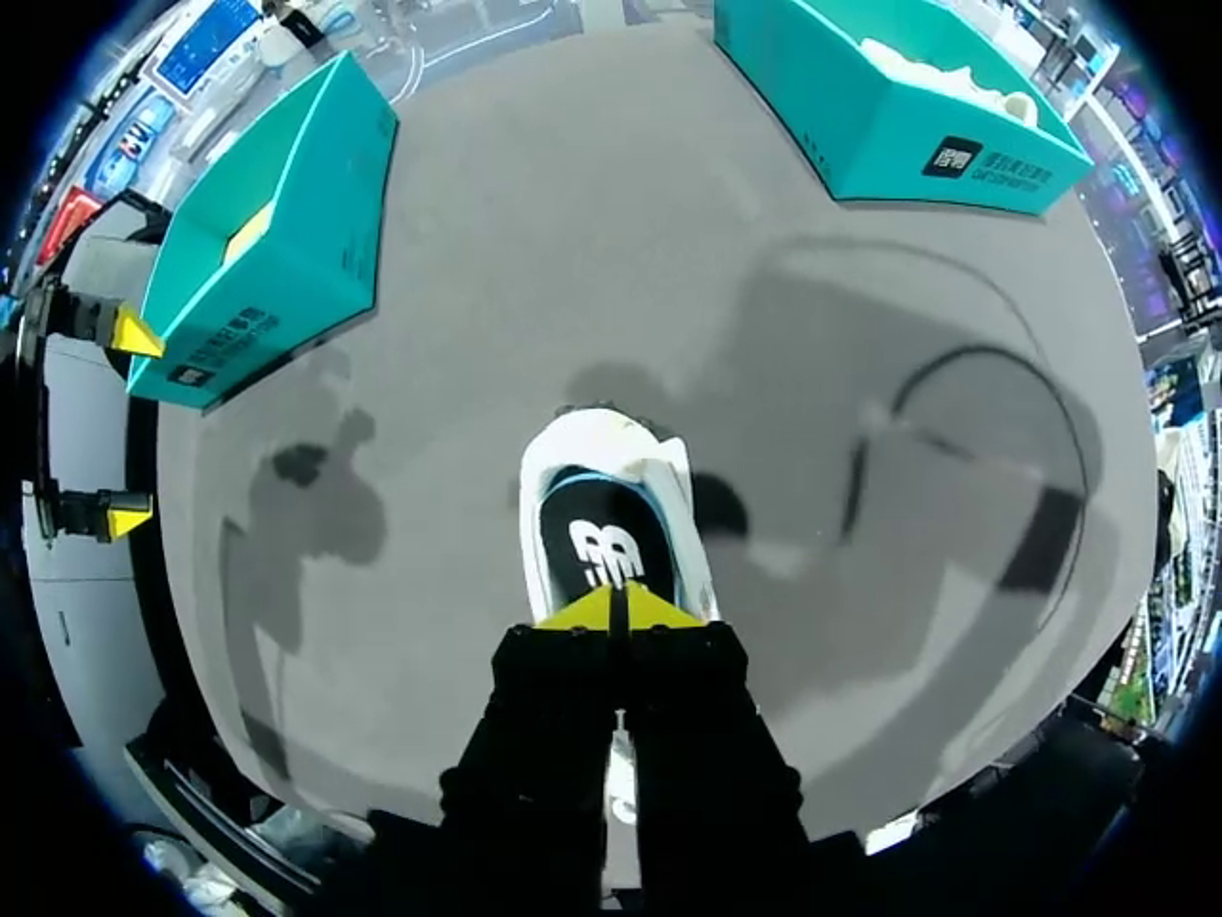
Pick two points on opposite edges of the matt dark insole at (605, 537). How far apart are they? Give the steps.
Real span ≈ 5.5 cm
Edges: (543, 541), (665, 534)
Apparent span = √((665 − 543)² + (541 − 534)²) = 122 px
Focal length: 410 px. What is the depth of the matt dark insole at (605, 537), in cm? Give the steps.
Depth = focal length × real span ÷ apparent span = 410 × 5.5 ÷ 122 = 18.5 cm
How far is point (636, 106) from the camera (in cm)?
29.5
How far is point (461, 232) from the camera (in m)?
0.297
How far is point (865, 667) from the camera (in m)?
0.226
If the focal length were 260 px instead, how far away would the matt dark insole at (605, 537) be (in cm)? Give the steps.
Depth = focal length × real span ÷ apparent span = 260 × 5.5 ÷ 122 = 11.7 cm
